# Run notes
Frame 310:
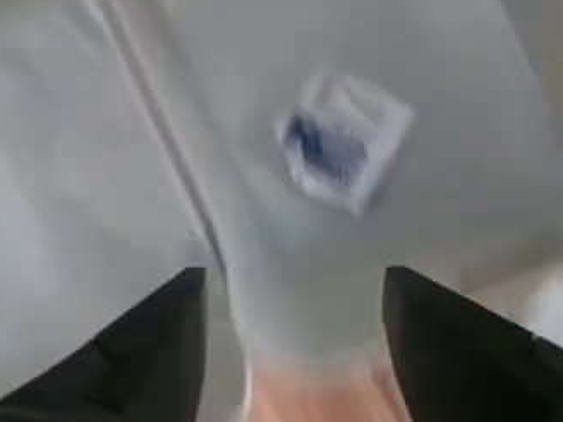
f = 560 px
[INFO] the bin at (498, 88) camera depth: 22cm
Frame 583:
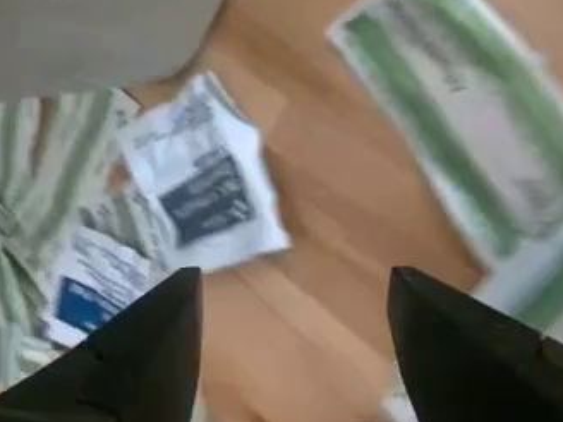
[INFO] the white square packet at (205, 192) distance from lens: 17cm
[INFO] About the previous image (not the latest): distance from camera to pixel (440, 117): 22cm
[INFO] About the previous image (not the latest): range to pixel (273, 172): 22cm
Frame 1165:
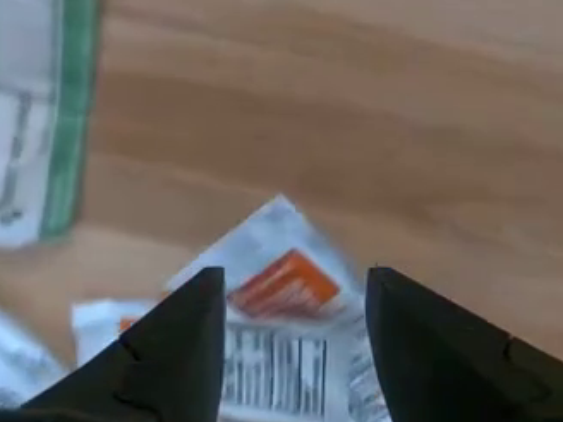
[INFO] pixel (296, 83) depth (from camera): 10cm
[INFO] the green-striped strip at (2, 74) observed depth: 10cm
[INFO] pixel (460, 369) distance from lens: 7cm
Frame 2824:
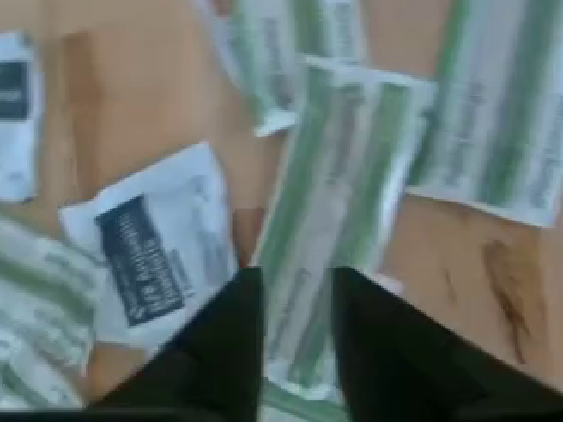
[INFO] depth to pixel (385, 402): 8cm
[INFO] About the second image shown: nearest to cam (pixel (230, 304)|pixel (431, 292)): Pixel (431, 292)
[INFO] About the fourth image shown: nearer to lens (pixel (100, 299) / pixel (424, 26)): Pixel (424, 26)
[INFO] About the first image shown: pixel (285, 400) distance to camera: 24cm
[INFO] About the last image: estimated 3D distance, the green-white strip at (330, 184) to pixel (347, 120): 2cm
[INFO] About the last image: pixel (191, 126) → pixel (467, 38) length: 8cm
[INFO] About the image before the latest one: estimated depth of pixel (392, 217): 11cm
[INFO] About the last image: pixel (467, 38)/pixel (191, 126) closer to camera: Pixel (467, 38)
